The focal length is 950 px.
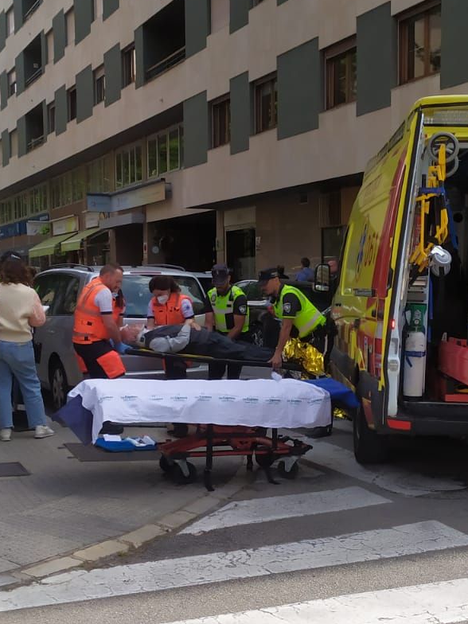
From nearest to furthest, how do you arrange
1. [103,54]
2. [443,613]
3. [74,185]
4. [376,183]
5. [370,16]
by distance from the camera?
[443,613] < [376,183] < [370,16] < [103,54] < [74,185]

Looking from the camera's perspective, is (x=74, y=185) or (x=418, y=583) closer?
(x=418, y=583)

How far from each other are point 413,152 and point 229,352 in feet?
9.39

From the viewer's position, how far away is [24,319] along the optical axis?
8764 millimetres

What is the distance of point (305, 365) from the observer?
989cm

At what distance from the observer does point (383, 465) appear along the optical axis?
8.02 m

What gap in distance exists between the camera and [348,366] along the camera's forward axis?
8.52 metres

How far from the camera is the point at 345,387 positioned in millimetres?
8243

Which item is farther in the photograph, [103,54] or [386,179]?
[103,54]

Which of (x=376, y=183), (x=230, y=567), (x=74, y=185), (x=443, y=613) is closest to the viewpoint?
(x=443, y=613)

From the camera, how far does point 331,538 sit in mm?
6006

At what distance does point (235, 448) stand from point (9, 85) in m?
45.6

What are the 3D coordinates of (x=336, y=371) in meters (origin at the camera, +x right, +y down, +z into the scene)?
(1.04, 0.60, 9.53)

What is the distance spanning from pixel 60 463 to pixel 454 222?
424cm

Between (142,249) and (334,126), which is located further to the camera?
(142,249)

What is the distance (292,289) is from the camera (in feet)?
31.3

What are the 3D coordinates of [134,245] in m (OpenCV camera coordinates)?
(-3.67, -2.43, 35.33)

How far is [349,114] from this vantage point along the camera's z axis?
19.9 metres

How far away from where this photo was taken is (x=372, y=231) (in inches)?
318

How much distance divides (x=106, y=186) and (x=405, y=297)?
3168cm

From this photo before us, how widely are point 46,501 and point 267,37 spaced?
729 inches

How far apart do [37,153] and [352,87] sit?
84.6ft

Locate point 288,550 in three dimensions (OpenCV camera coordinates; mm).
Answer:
(339, 1480, 5793)
